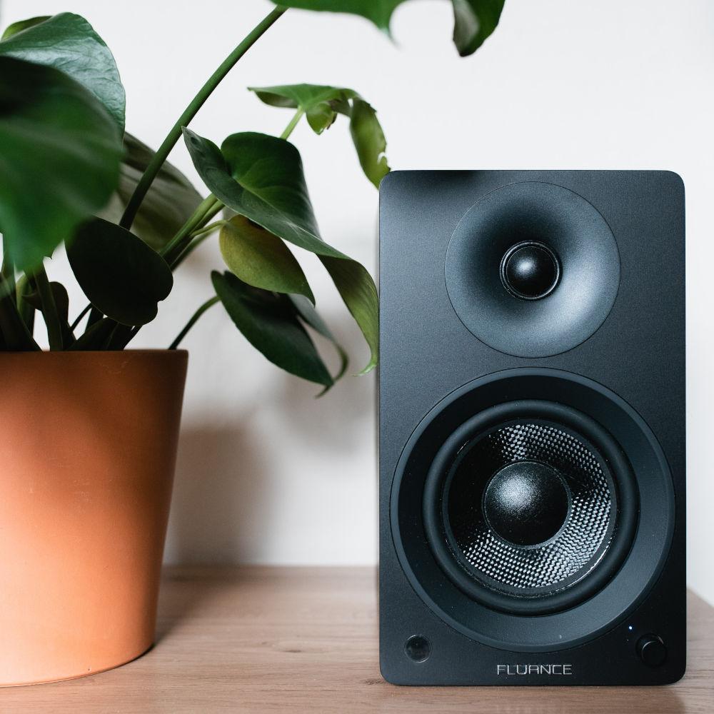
Q: I'd like the distance from the camera to the plant stem @ column 192, row 113. I need it in centimeters. Tell me briefly.
A: It's 54.7 centimeters away.
Q: What's the range from the camera to the green leaf @ column 282, row 210 (centimeters)? Tell me briefly.
A: 52.6 centimeters or so.
Q: depth of point column 390, row 473
I need it in centimeters. Tell me briefly.
A: Looks like 52.7 centimeters.
Q: closest to cam between point column 161, row 38 and point column 635, row 412? Tell me briefly.
A: Looks like point column 635, row 412.
